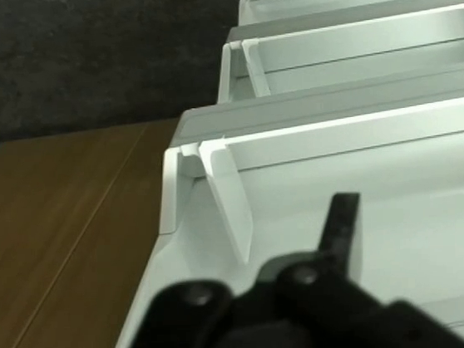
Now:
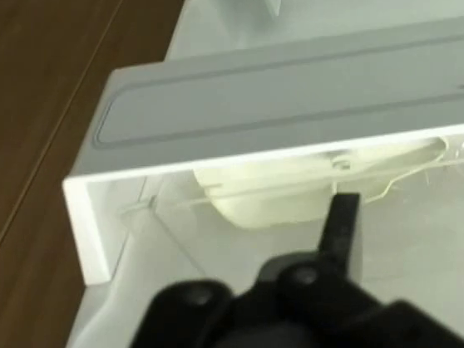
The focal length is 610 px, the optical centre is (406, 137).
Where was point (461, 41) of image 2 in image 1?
hidden
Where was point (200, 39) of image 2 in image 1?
hidden
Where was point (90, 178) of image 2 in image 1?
out of view
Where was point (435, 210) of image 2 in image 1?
out of view
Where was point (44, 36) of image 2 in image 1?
out of view
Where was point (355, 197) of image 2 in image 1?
on the gripper
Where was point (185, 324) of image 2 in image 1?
on the gripper
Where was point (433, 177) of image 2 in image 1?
out of view
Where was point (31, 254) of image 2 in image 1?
out of view
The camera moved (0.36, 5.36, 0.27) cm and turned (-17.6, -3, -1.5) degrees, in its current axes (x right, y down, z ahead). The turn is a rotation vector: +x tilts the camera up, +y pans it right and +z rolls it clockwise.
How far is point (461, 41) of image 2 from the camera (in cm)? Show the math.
In image 1: hidden, so can't triangulate
Depth by eye ~ 32.8 cm
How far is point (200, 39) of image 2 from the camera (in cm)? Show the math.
In image 1: hidden, so can't triangulate
Depth by eye ~ 53.6 cm
